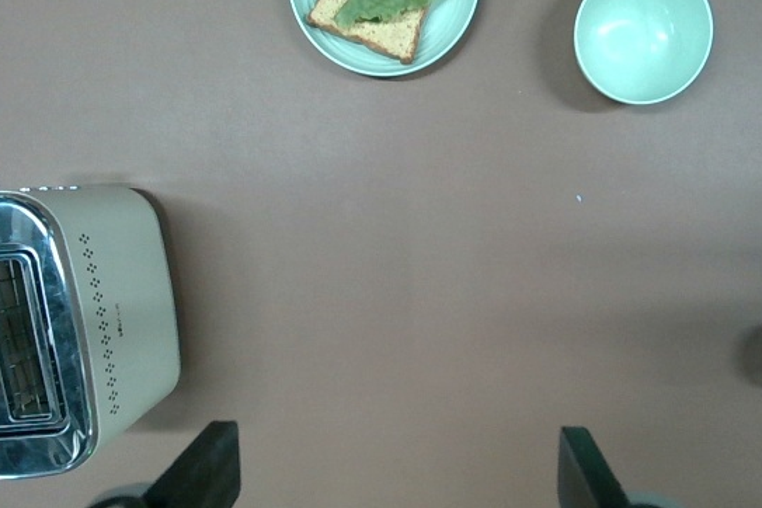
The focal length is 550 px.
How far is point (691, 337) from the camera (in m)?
0.624
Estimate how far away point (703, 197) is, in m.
0.601
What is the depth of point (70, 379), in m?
0.467
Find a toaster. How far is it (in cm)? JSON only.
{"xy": [79, 317], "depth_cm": 46.1}
